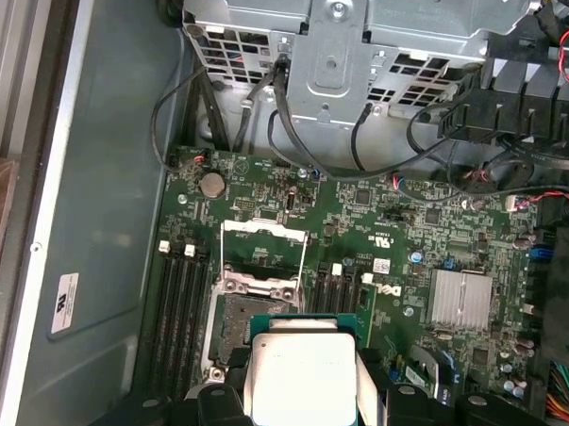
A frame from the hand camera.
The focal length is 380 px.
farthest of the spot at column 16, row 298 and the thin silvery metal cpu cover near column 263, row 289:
thin silvery metal cpu cover near column 263, row 289
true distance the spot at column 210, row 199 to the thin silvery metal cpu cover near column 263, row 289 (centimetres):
9
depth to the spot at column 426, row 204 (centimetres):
30
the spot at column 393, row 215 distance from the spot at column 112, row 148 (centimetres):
21
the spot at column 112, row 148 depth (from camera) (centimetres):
22
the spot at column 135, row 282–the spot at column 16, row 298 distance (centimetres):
13
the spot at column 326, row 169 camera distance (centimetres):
29
